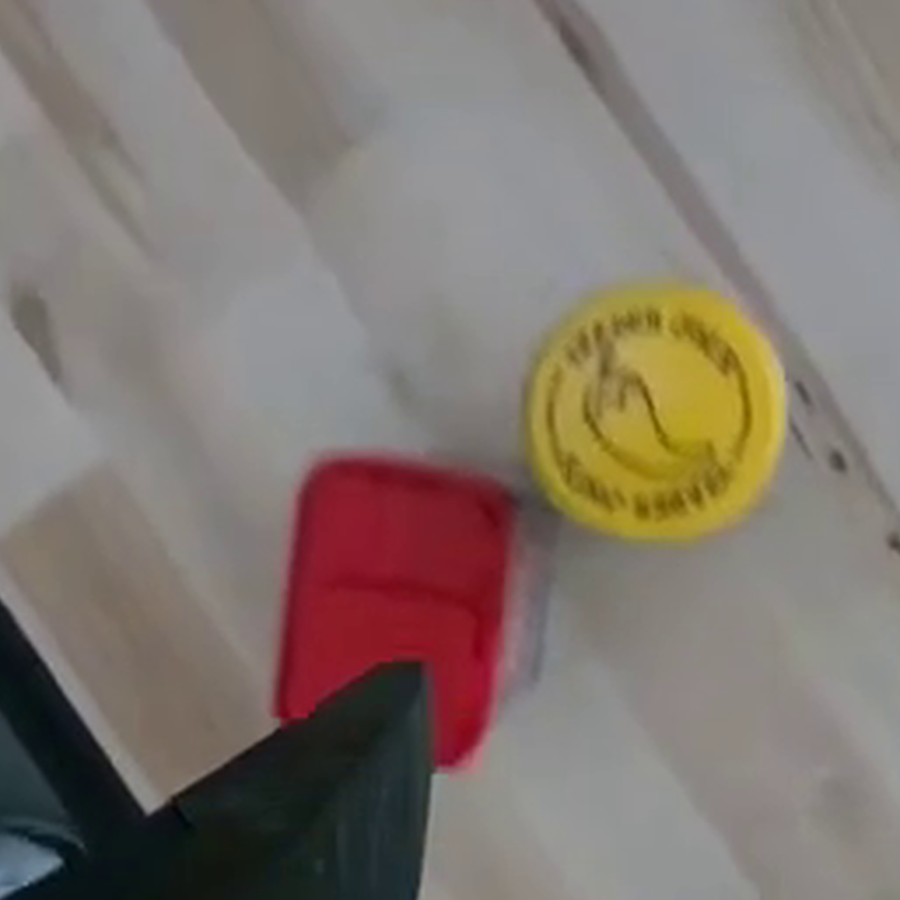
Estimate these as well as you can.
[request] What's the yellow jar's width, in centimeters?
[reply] 4.8
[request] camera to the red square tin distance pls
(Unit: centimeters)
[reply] 24.2
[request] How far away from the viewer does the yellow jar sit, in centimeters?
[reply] 20.6
